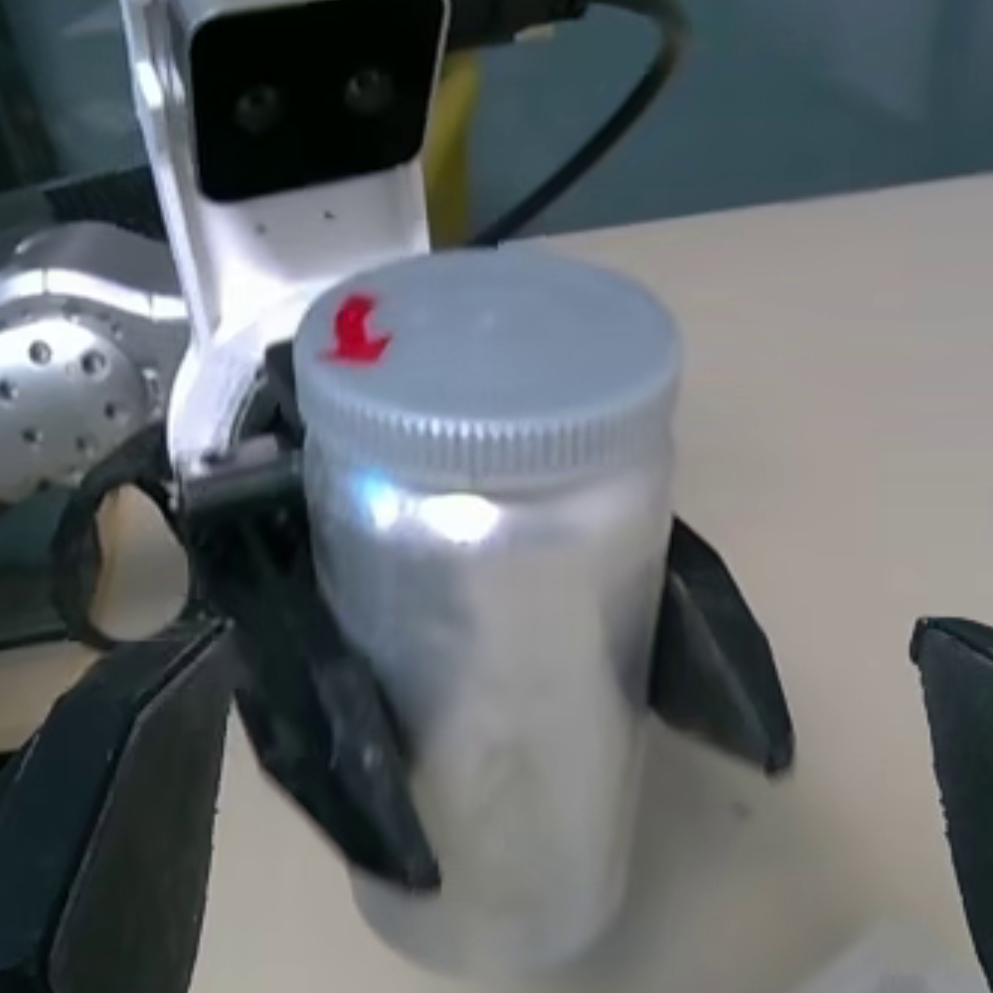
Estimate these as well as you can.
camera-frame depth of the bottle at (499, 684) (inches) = 6.6
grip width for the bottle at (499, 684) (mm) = 49
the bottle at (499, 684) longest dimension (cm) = 11.8
